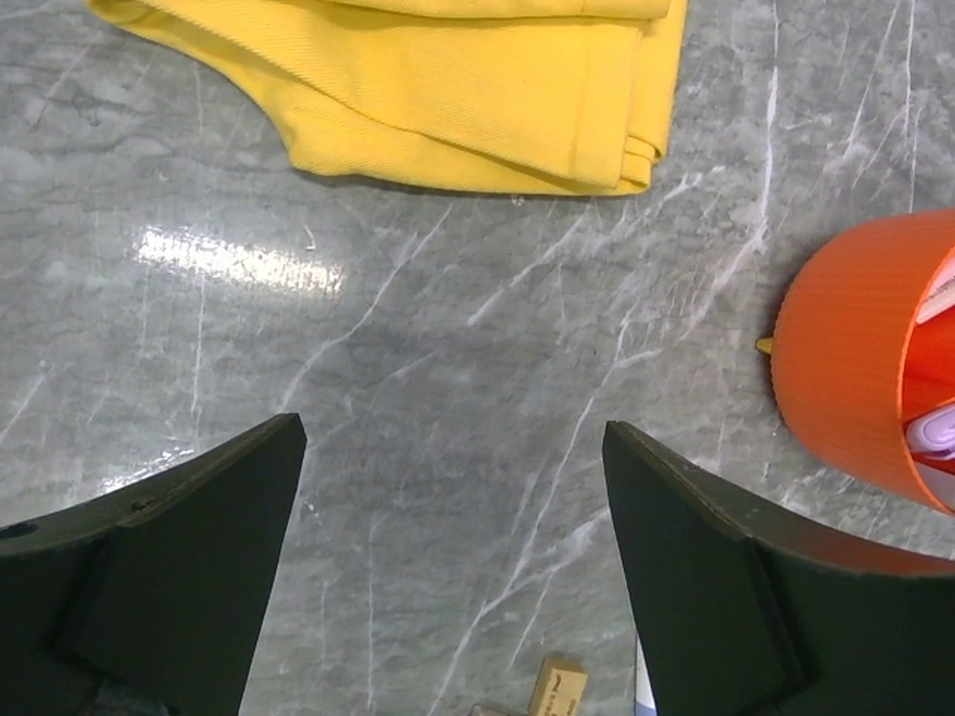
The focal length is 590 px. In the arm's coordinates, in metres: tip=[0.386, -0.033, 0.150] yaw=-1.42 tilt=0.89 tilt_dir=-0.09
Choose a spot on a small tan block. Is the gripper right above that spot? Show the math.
Small tan block: pixel (561, 679)
Going straight down, the gripper lands at: (383, 389)
Error right in the picture ≈ 0.093 m
Error up in the picture ≈ -0.153 m
Picture right, in the arm's axes = (cos(yaw), sin(yaw)) = (cos(-1.42), sin(-1.42)) = (0.150, -0.989)
Picture up, in the arm's axes = (-sin(yaw), cos(yaw)) = (0.989, 0.150)
Move = error right × picture right + error up × picture up = 0.093 × (0.150, -0.989) + (-0.153) × (0.989, 0.150) = (-0.137, -0.115) m
Target = tip + move = (0.386, -0.033) + (-0.137, -0.115) = (0.249, -0.148) m
Distance to move = √((-0.137)² + (-0.115)²) = 0.179 m
Lined up (within 0.02 m)? 0.179 ≥ 0.02, so no
